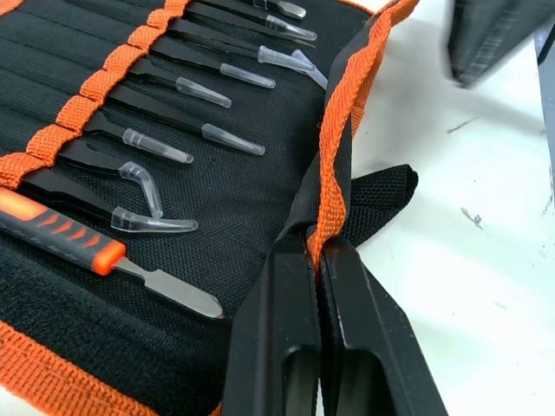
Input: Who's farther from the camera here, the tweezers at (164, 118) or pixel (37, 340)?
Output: the tweezers at (164, 118)
